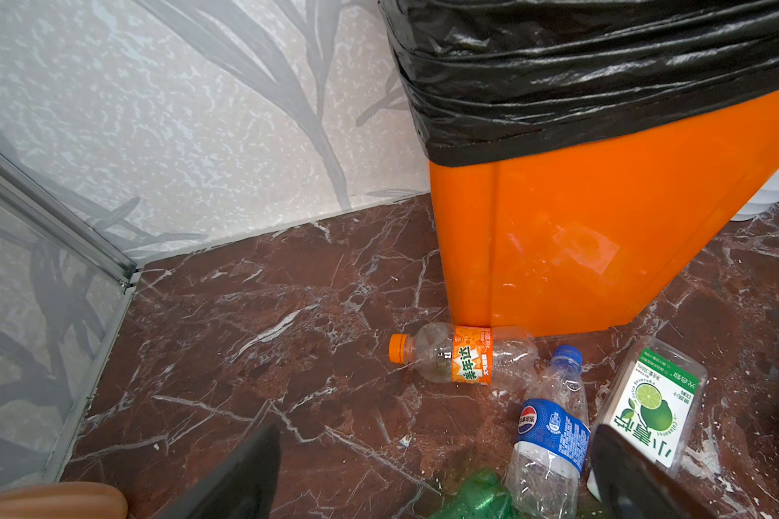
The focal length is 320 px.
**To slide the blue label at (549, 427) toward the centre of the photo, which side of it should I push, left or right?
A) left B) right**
B)

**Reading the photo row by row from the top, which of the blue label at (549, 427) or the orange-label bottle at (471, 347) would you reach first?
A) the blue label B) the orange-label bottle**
B)

